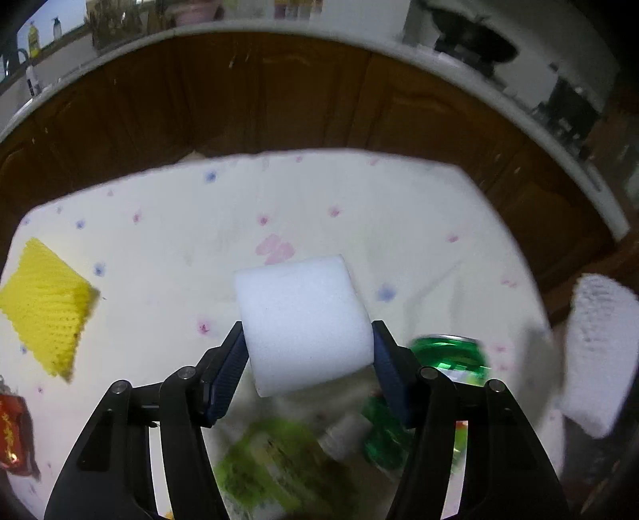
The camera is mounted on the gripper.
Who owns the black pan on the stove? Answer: I can't tell from the photo.
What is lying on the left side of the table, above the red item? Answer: It's a yellow piece of material with a bumpy, net-like texture.
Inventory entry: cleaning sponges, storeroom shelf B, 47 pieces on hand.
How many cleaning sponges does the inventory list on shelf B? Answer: 47 pieces
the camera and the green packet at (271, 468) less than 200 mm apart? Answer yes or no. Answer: yes
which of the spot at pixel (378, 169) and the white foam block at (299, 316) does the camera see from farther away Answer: spot at pixel (378, 169)
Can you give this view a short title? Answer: Gripper at Work in the Kitchen
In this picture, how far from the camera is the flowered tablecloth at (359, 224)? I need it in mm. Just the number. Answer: 206
